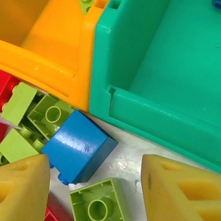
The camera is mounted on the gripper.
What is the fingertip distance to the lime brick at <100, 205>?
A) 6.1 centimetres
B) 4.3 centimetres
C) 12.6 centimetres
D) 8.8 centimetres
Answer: D
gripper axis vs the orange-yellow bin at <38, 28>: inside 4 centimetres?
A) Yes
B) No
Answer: B
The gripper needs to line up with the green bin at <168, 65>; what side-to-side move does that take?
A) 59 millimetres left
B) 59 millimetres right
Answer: B
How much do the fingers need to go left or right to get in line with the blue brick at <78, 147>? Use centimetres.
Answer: 1.1 centimetres left.
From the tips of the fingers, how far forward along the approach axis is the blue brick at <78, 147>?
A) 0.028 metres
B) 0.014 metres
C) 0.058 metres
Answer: C
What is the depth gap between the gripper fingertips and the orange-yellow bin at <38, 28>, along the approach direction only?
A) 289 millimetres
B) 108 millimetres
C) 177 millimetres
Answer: C
